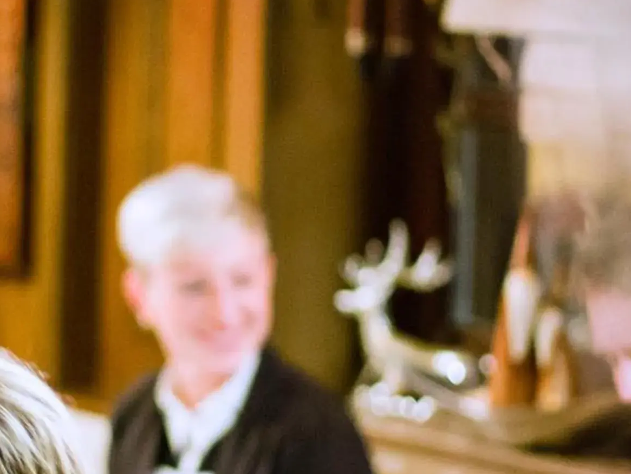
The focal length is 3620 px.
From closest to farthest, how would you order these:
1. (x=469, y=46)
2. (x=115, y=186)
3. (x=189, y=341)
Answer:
(x=189, y=341) → (x=469, y=46) → (x=115, y=186)

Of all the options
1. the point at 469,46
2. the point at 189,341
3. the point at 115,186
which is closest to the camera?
the point at 189,341

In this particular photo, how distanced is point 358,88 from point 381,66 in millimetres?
293

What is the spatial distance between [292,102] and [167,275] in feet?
6.54

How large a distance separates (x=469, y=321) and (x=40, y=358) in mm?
1811

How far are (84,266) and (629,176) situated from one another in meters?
2.82

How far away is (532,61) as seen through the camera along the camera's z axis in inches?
288

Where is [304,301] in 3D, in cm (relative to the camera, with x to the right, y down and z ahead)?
(-3, 15, 845)

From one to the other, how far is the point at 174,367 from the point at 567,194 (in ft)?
4.02

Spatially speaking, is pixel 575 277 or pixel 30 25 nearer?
pixel 575 277

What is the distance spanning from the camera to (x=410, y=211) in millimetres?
8340

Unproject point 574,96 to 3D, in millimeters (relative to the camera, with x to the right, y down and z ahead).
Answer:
(514, -277, 7218)

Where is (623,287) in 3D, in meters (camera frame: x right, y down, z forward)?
(0.44, 0.07, 5.26)

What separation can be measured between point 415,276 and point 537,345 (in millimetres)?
824

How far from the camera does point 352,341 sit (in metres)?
8.53

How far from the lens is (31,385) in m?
2.87

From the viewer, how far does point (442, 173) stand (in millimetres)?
8178

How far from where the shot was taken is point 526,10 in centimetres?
729

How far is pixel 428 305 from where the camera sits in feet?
27.0

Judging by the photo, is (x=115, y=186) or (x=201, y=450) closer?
(x=201, y=450)

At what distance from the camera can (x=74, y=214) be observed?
9442mm

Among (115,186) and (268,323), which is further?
(115,186)

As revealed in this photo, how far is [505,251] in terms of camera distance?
7870 millimetres
